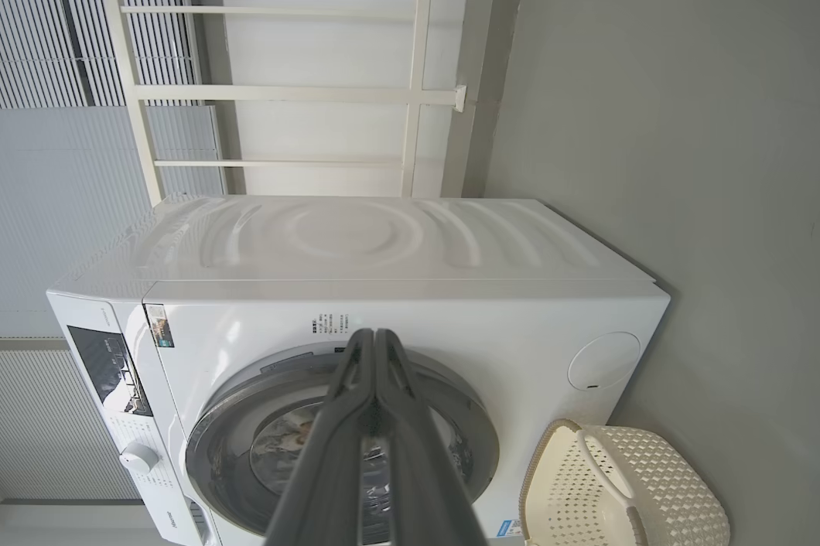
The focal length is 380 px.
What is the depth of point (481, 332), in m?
0.472
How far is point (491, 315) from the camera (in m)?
0.458
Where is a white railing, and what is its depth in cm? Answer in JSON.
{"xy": [138, 93], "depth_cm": 92.6}
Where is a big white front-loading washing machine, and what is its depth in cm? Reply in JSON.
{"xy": [210, 312], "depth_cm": 43.8}
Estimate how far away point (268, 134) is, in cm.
108.1
